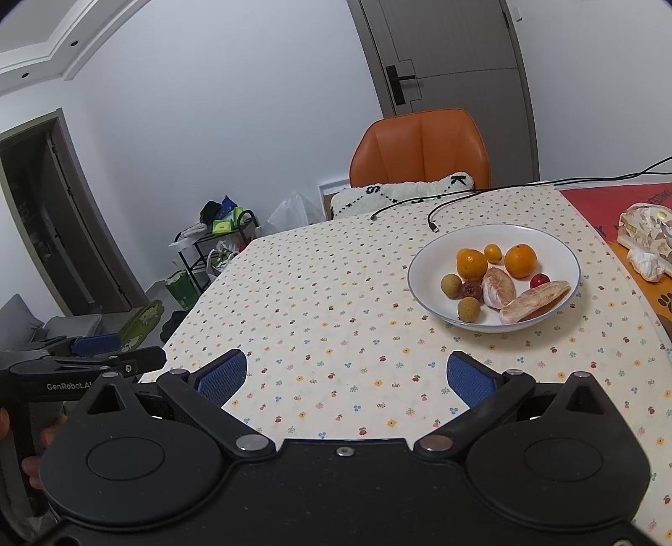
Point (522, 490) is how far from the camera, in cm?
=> 3.8
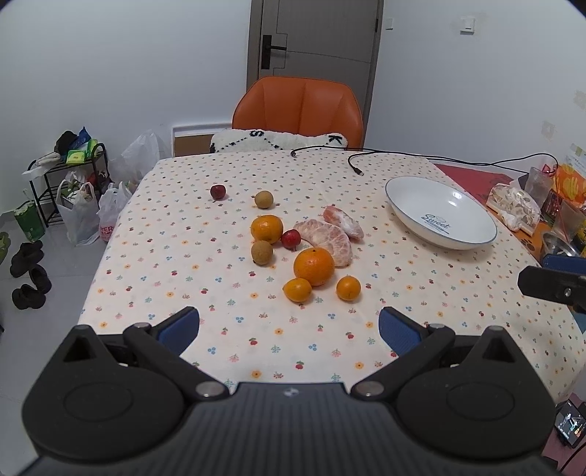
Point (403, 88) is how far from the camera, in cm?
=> 132.9
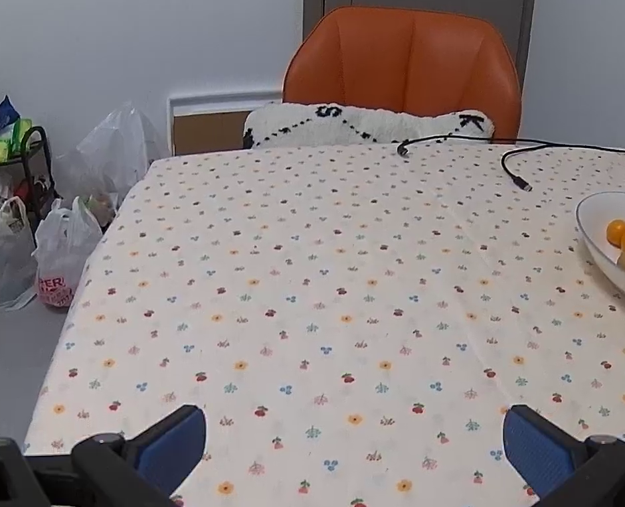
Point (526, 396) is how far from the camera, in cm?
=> 26.6
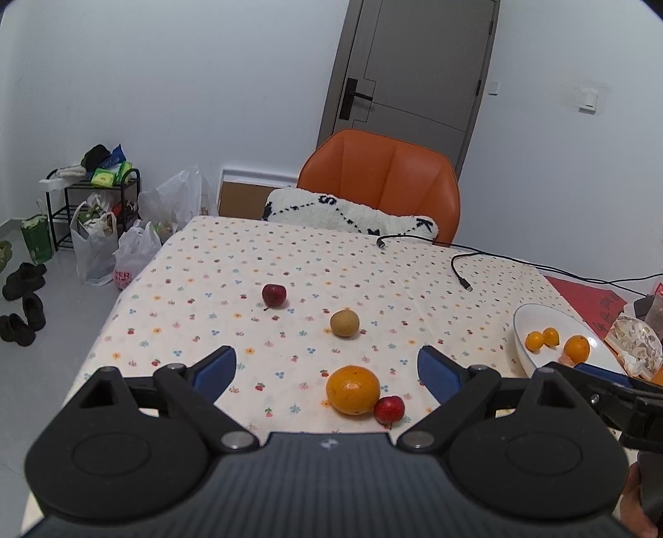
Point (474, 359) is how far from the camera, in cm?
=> 29.7
